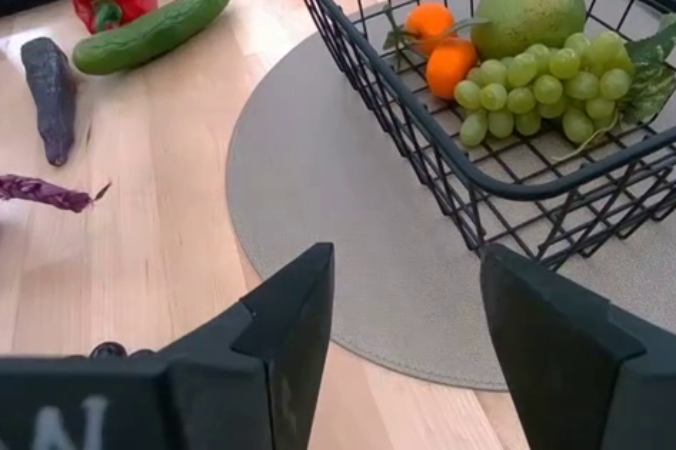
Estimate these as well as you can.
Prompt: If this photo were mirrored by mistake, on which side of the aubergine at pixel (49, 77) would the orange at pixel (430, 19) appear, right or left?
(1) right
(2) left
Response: (2) left

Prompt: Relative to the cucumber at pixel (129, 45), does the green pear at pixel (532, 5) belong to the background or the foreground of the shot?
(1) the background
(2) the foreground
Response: (2) the foreground

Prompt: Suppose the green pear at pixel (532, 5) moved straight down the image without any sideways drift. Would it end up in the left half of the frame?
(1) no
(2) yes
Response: (1) no

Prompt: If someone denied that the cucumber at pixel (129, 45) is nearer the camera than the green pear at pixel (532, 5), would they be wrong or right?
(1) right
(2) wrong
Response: (1) right

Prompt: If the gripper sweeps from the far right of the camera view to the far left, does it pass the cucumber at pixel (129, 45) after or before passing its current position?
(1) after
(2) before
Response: (1) after

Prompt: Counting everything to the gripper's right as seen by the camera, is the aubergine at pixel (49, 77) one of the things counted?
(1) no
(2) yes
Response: (1) no

